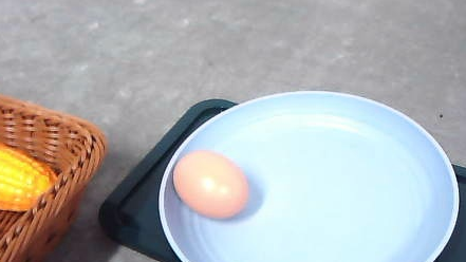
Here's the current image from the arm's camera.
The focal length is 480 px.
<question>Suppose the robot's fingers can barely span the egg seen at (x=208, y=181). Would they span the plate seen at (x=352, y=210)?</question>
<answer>no</answer>
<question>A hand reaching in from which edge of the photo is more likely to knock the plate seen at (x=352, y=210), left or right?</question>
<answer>right</answer>
